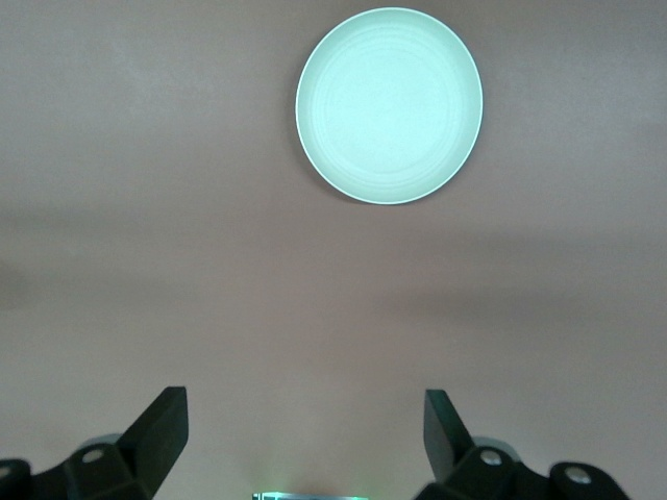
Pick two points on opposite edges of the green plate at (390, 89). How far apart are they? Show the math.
True size: about 22.5 cm
Edge pixels: (296, 105), (482, 105)
Size in the image = 482 - 296 = 186 px
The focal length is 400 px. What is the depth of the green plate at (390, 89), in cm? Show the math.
Distance from the camera = focal length * true size / size in the image = 400 * 22.5 / 186 = 48.4 cm
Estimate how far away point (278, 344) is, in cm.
59.2
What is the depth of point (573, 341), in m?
0.584
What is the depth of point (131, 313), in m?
0.583
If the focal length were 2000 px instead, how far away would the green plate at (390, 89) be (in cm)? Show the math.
Distance from the camera = focal length * true size / size in the image = 2000 * 22.5 / 186 = 241.9 cm
